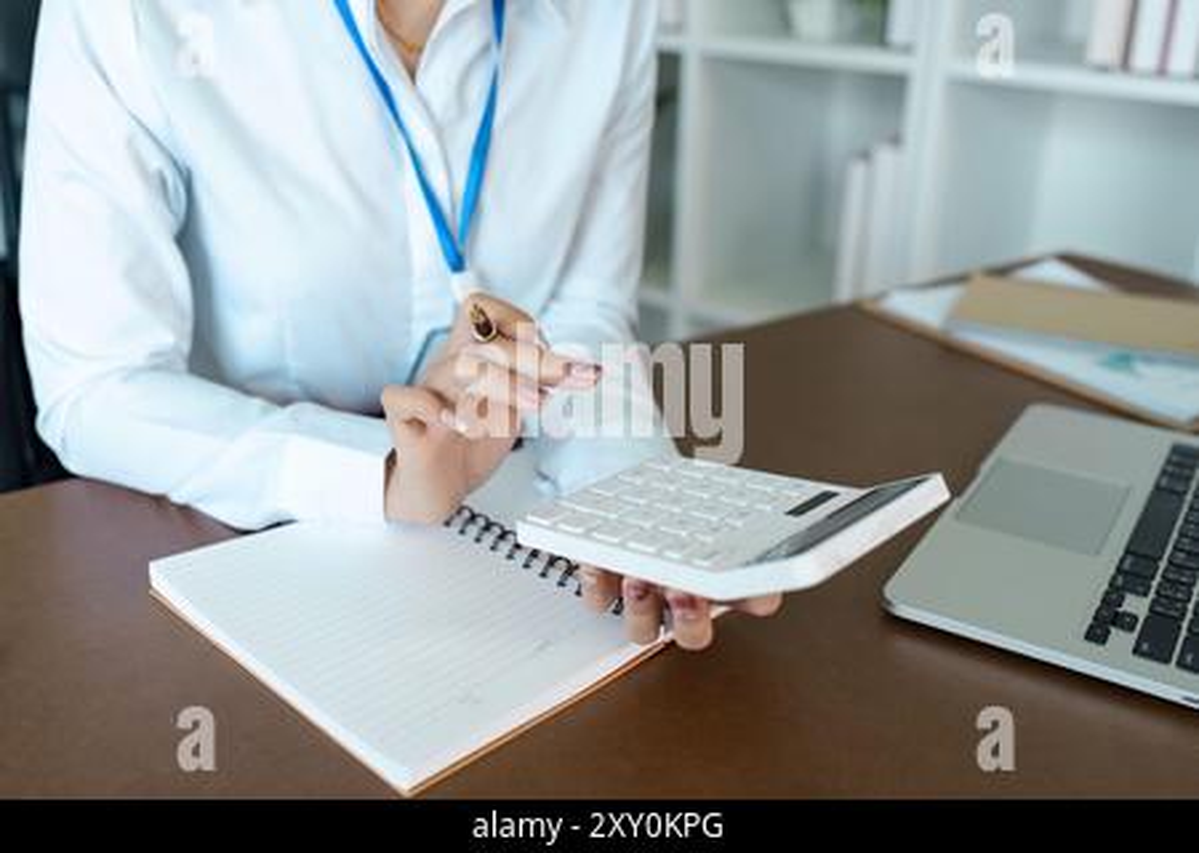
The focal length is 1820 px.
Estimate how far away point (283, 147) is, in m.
0.90
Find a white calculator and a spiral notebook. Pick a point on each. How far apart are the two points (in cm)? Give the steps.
White calculator: pixel (726, 529), depth ≈ 68.5 cm
Spiral notebook: pixel (400, 633), depth ≈ 70.8 cm
Gap in the image plane ≈ 13.2 cm
Depth gap = 70.8 - 68.5 = 2.3 cm
Total distance = √(gap in the image plane² + depth gap²) = √(13.2² + 2.3²) = 13.4 cm
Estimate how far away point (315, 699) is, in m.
0.67
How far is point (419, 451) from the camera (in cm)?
77.4
